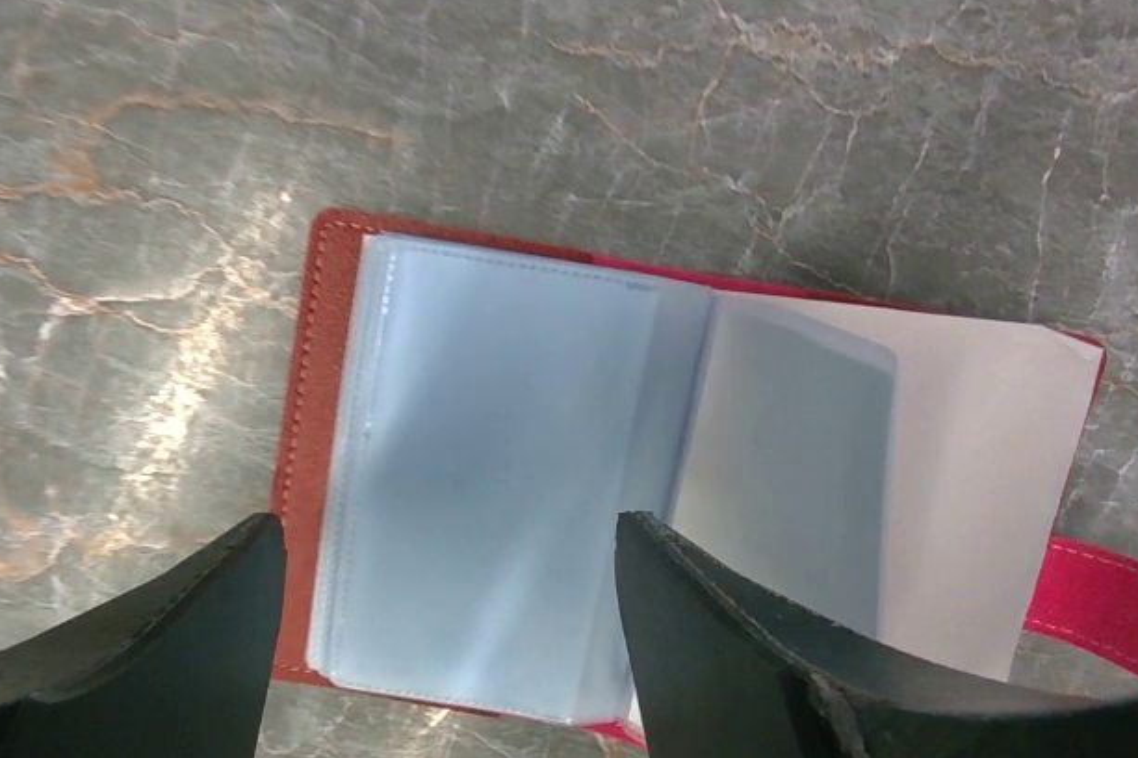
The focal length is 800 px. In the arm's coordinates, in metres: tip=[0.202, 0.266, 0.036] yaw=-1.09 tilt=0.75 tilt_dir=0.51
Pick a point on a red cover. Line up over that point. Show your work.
Red cover: at (1135, 612)
Spot straight below the gripper: (454, 507)
Error right in the image: about 0.129 m
Error up in the image: about -0.017 m
Image right, in the arm's axes = (cos(yaw), sin(yaw)) = (cos(-1.09), sin(-1.09)) = (0.462, -0.887)
Image up, in the arm's axes = (-sin(yaw), cos(yaw)) = (0.887, 0.462)
Move = error right * image right + error up * image up = 0.129 * (0.462, -0.887) + (-0.017) * (0.887, 0.462) = (0.045, -0.122) m
Target = tip + move = (0.202, 0.266) + (0.045, -0.122) = (0.247, 0.144) m
Length of the move = sqrt(0.045^2 + (-0.122)^2) = 0.130 m
Lined up already (within 0.02 m)? 0.130 >= 0.02, so no
